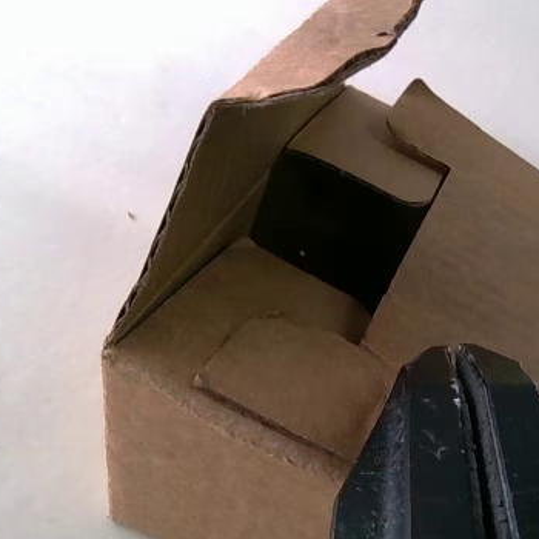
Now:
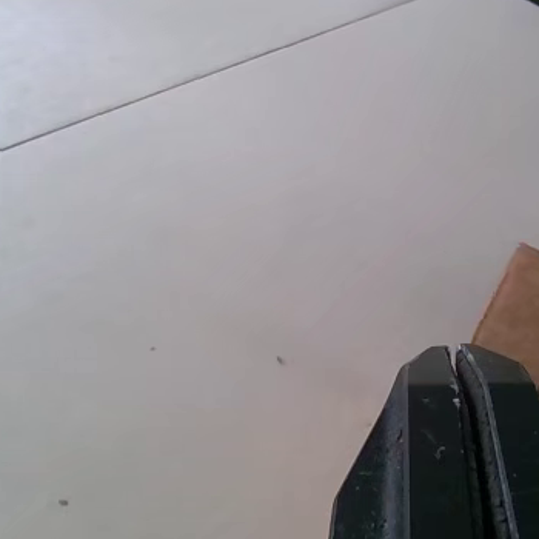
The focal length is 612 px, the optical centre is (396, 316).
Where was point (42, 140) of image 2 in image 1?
out of view
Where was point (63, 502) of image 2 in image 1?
out of view
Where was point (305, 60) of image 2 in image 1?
out of view
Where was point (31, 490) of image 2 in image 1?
out of view
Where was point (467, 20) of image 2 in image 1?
out of view
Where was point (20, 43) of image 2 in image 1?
out of view
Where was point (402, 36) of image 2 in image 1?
out of view
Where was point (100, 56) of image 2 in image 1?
out of view
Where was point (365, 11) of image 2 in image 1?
out of view
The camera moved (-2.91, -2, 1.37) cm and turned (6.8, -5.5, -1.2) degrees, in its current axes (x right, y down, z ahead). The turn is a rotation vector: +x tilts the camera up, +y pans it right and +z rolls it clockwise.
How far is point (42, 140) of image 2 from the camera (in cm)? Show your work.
In image 1: out of view, so can't triangulate
Depth ≈ 22.2 cm
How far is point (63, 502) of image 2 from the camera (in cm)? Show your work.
In image 1: out of view, so can't triangulate
Depth ≈ 13.6 cm
